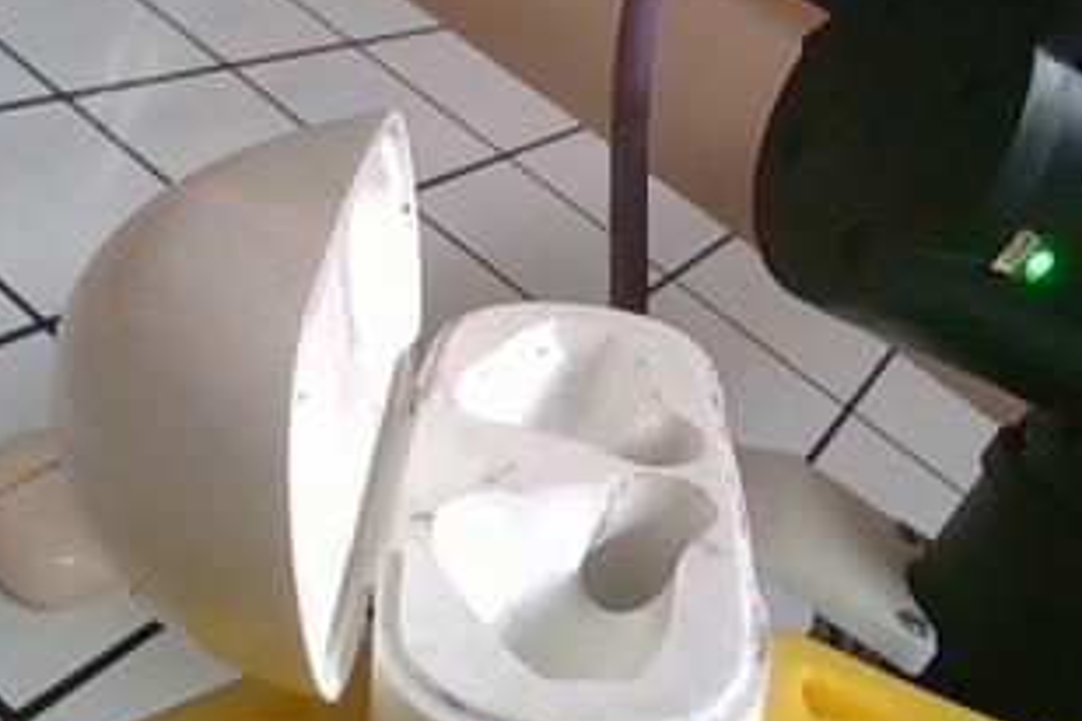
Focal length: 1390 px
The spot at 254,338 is 224 mm above the tabletop.
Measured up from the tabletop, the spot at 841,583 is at 133 mm.
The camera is 265 mm above the tabletop.
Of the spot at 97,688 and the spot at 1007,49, the spot at 97,688 is lower.
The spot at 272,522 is 219 mm above the tabletop.
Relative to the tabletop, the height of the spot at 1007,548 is 156 mm.
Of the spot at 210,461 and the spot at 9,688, the spot at 210,461 is higher.
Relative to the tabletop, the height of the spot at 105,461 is 215 mm.
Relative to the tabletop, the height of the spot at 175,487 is 217 mm.
